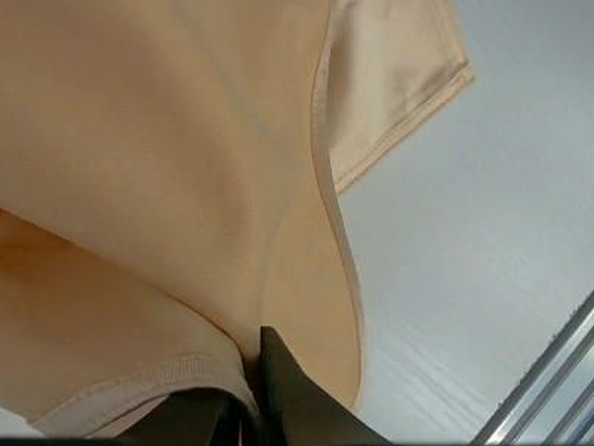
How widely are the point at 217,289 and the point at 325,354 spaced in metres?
0.126

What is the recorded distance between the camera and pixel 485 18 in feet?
0.940

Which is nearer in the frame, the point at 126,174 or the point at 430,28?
the point at 126,174

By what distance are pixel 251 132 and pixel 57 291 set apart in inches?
3.38

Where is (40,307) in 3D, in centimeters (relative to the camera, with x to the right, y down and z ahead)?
(-8.7, 2.9, 19.1)

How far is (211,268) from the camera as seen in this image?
16.6 cm

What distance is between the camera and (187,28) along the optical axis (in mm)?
196

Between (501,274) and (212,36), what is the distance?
20.3 centimetres

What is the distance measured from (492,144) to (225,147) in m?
0.169

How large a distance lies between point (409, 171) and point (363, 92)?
0.045 metres

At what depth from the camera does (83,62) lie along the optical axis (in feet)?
0.572

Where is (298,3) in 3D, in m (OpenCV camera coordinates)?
(0.000, -0.086, 0.236)

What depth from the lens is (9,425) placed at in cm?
22.9

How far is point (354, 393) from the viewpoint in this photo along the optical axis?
0.292 m

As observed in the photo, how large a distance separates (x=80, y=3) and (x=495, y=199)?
221 millimetres

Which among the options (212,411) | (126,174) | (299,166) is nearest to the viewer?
(212,411)

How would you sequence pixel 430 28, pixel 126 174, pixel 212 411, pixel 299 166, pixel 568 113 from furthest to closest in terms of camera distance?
pixel 568 113, pixel 430 28, pixel 299 166, pixel 126 174, pixel 212 411

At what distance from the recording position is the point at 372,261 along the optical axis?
0.939 feet

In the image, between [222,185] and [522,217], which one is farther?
[522,217]

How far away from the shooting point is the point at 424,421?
31.8cm

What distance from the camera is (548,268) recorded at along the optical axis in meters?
0.333

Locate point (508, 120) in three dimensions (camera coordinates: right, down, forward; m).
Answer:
(0.106, -0.051, 0.303)

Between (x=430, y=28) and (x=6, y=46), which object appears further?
(x=430, y=28)
